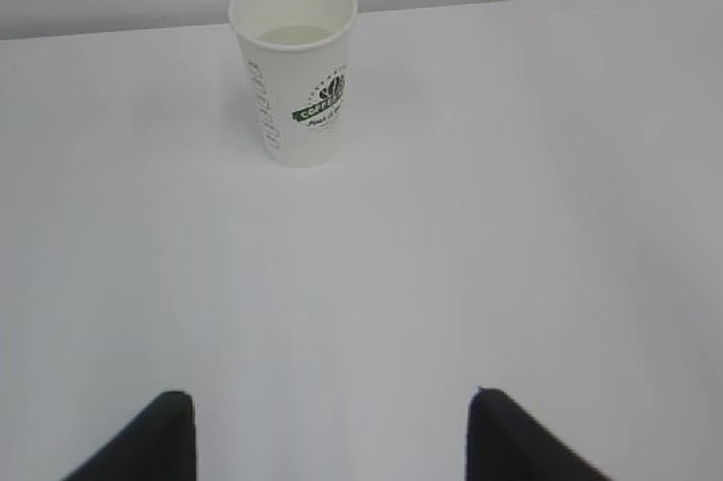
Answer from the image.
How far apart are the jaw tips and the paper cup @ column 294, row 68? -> My estimate: 346 millimeters.
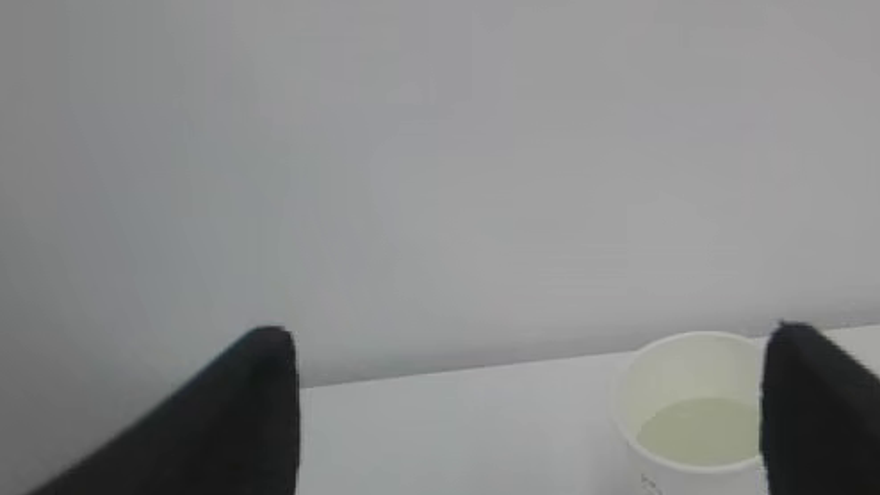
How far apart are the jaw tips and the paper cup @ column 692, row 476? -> My estimate: 269 millimeters.
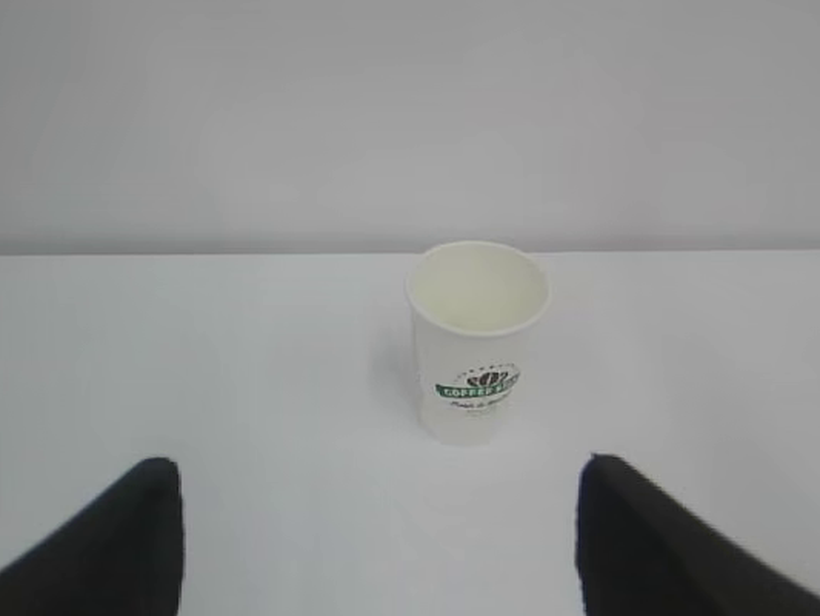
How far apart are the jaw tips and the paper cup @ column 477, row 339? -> My estimate: 319 millimeters.
